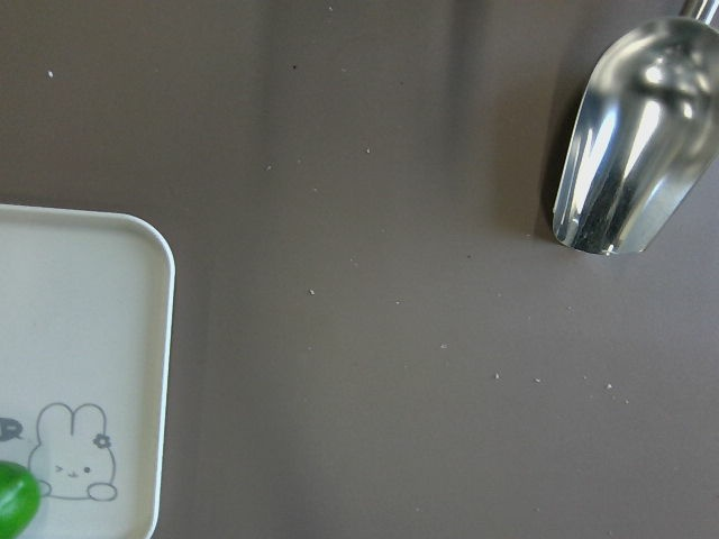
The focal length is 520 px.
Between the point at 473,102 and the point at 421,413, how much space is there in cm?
21.0

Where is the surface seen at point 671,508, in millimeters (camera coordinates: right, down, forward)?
(221, 172, 369)

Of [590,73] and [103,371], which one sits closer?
[103,371]

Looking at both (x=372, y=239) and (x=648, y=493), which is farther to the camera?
(x=648, y=493)

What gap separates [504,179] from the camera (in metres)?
0.347

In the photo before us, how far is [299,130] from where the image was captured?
1.092 feet

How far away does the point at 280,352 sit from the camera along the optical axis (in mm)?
339

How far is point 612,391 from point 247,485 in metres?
0.256

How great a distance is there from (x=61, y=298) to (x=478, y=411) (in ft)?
0.914

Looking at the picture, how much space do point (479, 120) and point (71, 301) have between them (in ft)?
0.934

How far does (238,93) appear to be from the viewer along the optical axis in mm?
329

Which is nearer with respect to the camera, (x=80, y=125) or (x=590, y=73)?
(x=80, y=125)

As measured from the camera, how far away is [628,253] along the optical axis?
35.7 cm

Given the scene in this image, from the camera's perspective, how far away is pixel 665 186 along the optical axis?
1.072 feet

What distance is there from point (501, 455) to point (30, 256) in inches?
13.02

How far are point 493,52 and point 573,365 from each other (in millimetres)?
218

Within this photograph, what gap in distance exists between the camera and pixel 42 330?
0.322 m

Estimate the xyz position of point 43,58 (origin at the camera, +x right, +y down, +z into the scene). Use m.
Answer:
(-0.195, -0.128, 0.317)

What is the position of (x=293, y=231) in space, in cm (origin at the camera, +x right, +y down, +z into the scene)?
(-4.3, -2.3, 33.6)

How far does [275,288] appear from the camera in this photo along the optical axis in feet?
1.104

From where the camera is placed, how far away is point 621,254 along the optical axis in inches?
14.03
